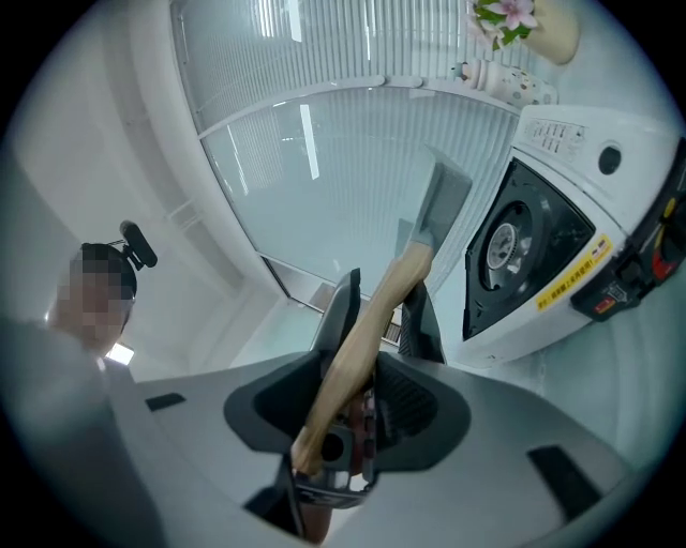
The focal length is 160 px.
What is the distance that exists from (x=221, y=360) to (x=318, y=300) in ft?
5.996

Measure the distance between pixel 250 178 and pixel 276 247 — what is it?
0.602 metres

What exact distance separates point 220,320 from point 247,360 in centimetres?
101.8

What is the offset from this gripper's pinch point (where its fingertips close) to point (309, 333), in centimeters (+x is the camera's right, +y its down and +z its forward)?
(-46.5, 74.7, 189.3)

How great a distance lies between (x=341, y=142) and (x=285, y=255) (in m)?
1.010

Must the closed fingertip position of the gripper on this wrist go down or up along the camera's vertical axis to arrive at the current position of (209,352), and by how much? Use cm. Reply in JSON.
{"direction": "down", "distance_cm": 123.2}

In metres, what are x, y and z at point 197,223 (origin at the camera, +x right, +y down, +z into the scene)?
(-2.063, -0.683, 1.746)

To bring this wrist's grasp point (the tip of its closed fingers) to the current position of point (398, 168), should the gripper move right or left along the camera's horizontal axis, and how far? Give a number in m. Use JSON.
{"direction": "right", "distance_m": 0.178}

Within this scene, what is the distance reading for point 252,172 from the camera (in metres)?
0.751

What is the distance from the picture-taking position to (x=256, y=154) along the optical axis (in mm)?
641

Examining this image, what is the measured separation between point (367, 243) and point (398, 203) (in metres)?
0.270

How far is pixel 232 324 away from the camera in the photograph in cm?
227.0

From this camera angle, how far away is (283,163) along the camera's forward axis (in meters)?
0.628

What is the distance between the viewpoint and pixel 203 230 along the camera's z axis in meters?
1.854

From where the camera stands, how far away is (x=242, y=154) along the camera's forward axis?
67.3cm

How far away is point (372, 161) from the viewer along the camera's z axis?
47.7 cm

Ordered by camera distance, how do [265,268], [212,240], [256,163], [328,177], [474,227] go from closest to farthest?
[474,227], [328,177], [256,163], [265,268], [212,240]

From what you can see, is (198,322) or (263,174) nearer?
(263,174)

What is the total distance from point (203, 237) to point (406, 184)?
2.683m

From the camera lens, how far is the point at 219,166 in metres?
0.824

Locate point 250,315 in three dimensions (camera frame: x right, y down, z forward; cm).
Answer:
(-155.4, 70.8, 237.5)

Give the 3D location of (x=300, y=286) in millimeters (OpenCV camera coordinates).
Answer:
(-706, 226, 2486)

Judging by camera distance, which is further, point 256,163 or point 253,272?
point 253,272

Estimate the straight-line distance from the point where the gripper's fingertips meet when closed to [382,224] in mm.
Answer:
634

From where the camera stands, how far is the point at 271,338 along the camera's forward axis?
196.9 cm

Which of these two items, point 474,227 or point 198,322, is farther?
point 198,322

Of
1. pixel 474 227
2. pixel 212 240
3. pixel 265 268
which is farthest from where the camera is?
pixel 212 240
